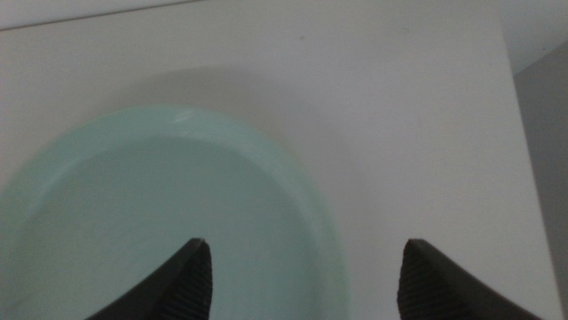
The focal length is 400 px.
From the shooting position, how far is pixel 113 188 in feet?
0.717

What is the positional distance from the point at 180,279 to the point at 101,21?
0.195 meters

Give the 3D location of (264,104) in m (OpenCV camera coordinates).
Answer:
(-0.008, -0.032, 0.220)

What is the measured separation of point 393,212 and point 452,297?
0.408 feet

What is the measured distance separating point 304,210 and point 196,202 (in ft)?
0.190

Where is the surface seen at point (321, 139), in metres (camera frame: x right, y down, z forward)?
(0.024, -0.012, 0.215)

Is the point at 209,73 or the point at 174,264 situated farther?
the point at 209,73

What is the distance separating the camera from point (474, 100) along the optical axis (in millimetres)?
216

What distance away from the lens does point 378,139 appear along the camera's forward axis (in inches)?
8.42

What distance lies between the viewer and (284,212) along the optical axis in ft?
0.692

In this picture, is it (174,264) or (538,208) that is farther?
(538,208)

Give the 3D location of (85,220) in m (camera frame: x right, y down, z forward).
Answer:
(-0.103, 0.032, 0.216)

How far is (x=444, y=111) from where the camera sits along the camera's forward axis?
0.706ft

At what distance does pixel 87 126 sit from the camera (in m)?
0.224

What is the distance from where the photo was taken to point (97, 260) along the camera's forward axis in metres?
0.213

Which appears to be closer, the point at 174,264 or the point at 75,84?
the point at 174,264

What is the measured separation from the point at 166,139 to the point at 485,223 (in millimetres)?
173

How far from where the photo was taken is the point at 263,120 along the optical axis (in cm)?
21.9

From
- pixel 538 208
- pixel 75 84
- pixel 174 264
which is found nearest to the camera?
pixel 174 264

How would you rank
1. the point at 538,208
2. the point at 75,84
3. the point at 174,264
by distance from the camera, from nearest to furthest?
1. the point at 174,264
2. the point at 538,208
3. the point at 75,84

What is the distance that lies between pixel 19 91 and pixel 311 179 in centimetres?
17.5

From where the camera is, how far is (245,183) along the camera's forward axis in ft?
0.704

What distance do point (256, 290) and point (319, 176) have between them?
6.7cm
